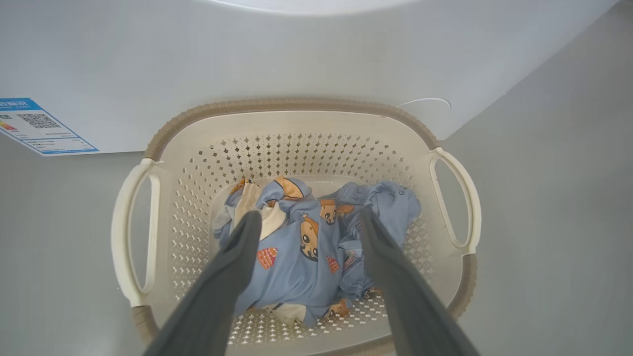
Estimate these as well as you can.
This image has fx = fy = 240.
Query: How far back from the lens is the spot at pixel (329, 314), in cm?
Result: 23.7
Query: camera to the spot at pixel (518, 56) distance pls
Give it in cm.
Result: 23.4
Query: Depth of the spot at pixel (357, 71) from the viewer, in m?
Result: 0.227
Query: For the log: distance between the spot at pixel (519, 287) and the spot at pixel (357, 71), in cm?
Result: 39.5
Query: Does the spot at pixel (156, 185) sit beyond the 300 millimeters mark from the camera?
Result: No.
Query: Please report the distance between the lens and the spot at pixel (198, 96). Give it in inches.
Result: 8.9
